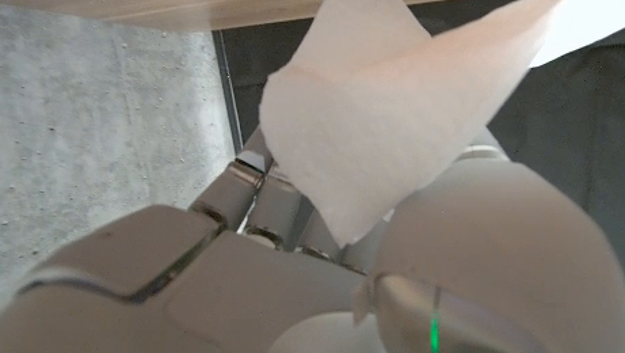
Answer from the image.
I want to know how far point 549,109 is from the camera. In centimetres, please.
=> roughly 41.7cm
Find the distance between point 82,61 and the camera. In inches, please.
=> roughly 19.2in
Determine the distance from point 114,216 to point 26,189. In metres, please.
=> roughly 0.125m
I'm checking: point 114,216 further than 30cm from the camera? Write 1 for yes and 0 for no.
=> 1
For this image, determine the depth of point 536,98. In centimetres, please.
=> roughly 42.2cm
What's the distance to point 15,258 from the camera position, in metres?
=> roughly 0.432m
